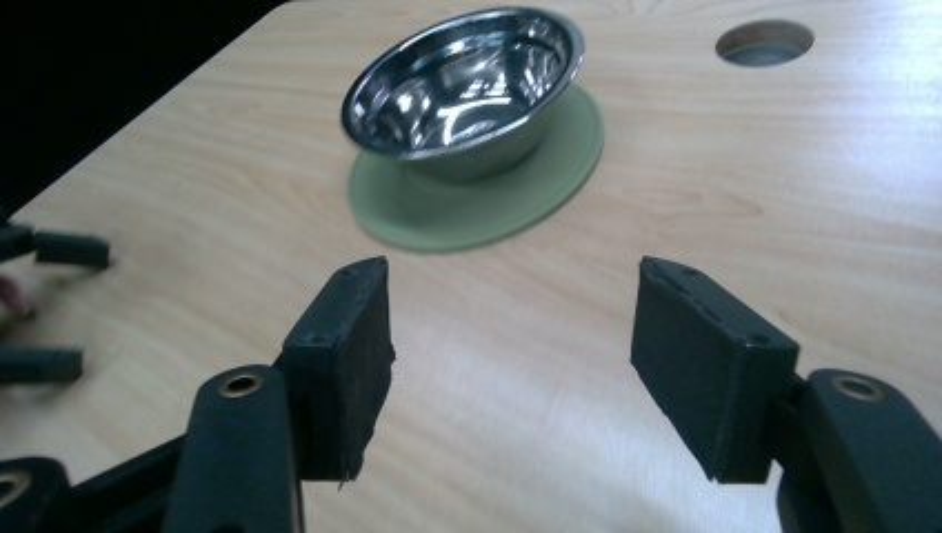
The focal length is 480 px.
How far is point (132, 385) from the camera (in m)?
0.262
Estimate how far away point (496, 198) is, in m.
0.261
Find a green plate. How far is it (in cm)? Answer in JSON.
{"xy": [427, 214], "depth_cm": 27.1}
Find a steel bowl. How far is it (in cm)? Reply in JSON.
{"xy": [449, 101], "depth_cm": 31.8}
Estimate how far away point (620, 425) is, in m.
0.174
